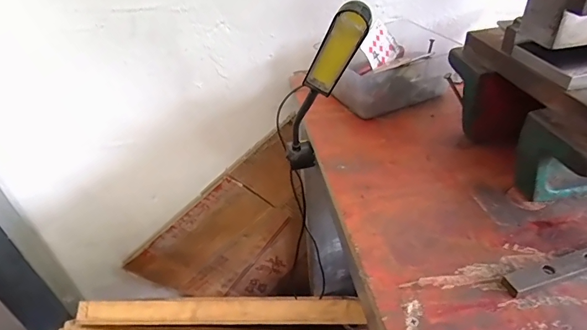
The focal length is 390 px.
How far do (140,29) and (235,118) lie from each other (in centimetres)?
20.1

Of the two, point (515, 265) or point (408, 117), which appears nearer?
point (515, 265)

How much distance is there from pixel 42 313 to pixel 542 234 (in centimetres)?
87.0

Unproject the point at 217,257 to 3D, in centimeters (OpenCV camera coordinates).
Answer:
(-16.4, 19.9, 83.4)

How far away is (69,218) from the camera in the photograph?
2.377ft

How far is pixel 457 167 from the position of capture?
397mm

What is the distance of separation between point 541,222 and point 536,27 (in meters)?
0.162

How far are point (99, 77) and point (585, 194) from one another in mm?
629

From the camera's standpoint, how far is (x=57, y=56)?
561 mm

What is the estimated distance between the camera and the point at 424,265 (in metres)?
0.309

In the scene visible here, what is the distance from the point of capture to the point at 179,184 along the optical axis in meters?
0.720

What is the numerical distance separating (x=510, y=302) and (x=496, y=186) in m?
0.131

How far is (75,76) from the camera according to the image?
58.2cm

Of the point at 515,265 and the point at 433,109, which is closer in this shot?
the point at 515,265

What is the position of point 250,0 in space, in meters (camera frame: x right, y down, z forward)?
(-0.062, -0.234, 0.547)

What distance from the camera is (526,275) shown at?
287 mm

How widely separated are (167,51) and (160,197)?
0.283 metres

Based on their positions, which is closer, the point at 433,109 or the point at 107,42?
the point at 433,109

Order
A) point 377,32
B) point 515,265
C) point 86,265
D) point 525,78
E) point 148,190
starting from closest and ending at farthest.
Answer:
point 515,265, point 525,78, point 377,32, point 148,190, point 86,265

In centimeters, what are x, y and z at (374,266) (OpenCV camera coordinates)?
(6.5, 8.1, 31.2)

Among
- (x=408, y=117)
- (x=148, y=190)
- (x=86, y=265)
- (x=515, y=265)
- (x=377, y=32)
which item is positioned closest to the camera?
(x=515, y=265)

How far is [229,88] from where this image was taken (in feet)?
2.051

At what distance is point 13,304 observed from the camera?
748 millimetres
